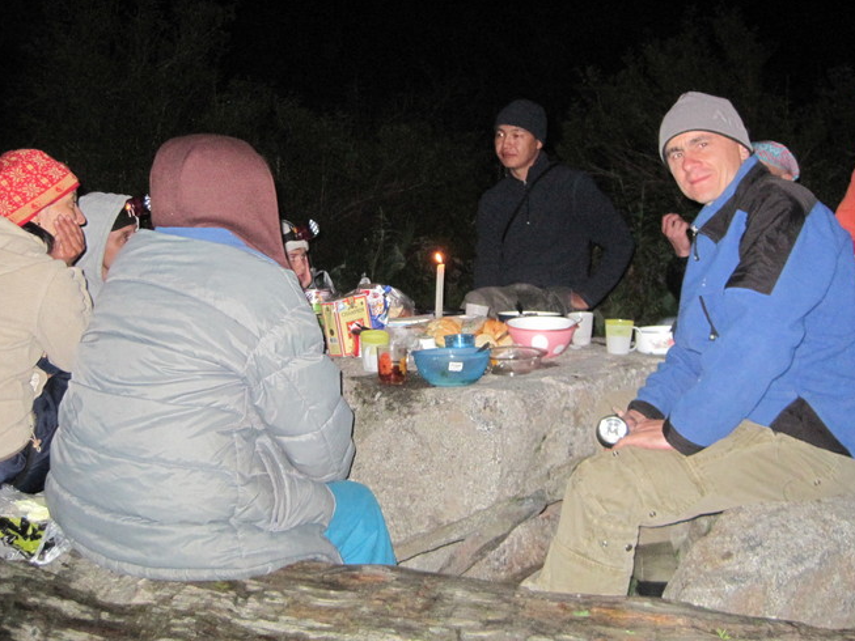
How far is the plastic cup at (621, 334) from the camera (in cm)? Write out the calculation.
Edge pixels: (619, 318), (619, 355)
Physical span ≈ 15.0 cm
Apparent span = 355 − 318 = 37 px
Focal length ≈ 810 px
Depth = focal length × physical span ÷ apparent span = 810 × 15.0 ÷ 37 = 328.4 cm
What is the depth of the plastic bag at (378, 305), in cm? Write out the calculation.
Edge pixels: (364, 274), (390, 319)
Physical span ≈ 22.4 cm
Apparent span = √((390 − 364)² + (319 − 274)²) = 52 px
Depth = focal length × physical span ÷ apparent span = 810 × 22.4 ÷ 52 = 348.9 cm
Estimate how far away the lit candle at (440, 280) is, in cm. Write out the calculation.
Edge pixels: (439, 251), (439, 318)
Physical span ≈ 27.3 cm
Apparent span = 318 − 251 = 67 px
Depth = focal length × physical span ÷ apparent span = 810 × 27.3 ÷ 67 = 330.0 cm
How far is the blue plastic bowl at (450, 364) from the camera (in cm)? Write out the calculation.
Edge pixels: (414, 364), (489, 363)
Physical span ≈ 26.2 cm
Apparent span = √((489 − 414)² + (364 − 363)²) = 75 px
Depth = focal length × physical span ÷ apparent span = 810 × 26.2 ÷ 75 = 283.0 cm
